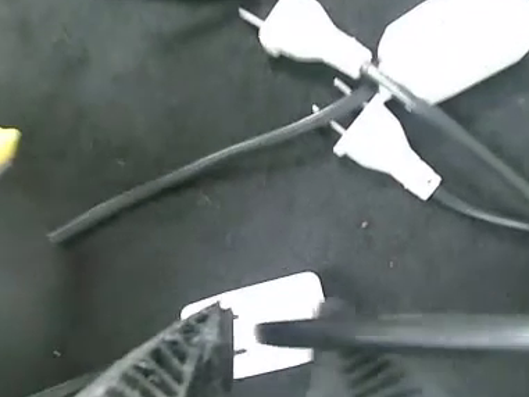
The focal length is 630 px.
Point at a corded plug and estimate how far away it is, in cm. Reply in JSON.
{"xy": [296, 31], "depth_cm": 22.1}
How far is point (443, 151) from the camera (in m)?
0.232
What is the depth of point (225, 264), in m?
0.235
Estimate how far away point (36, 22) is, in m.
0.246
